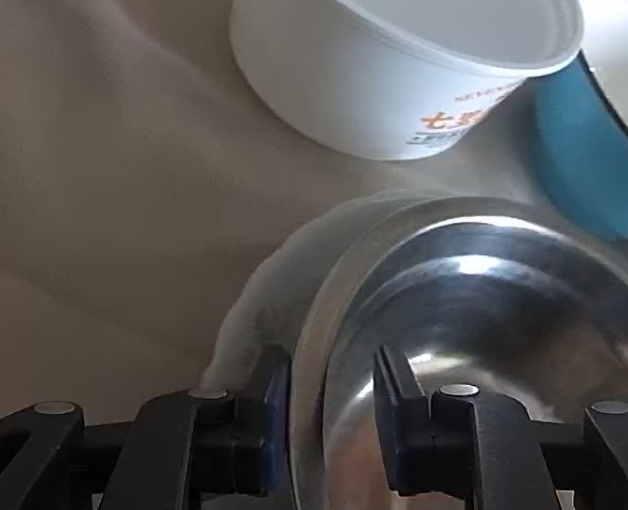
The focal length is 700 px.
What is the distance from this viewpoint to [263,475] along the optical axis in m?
0.099

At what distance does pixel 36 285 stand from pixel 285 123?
0.401 feet

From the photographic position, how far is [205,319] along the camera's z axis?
0.762ft

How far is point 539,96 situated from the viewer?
1.000 feet

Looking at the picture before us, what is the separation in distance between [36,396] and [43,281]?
0.040 m

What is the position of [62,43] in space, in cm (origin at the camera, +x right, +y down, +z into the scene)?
(-10.4, -8.5, 26.5)

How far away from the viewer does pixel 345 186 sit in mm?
279

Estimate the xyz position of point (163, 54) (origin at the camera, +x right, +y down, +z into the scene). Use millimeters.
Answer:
(-63, -82, 277)

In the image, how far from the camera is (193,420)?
0.312ft

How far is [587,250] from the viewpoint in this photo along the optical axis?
0.615 feet

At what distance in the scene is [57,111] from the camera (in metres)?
0.250

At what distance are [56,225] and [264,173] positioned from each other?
0.271 feet

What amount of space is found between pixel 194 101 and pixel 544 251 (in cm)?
15.3

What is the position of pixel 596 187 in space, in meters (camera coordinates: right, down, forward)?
(0.123, -0.028, 0.288)

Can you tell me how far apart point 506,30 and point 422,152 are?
0.064 meters

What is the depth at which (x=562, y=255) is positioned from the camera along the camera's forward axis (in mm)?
189

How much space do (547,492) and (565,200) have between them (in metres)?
0.261

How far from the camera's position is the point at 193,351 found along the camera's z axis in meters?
0.226
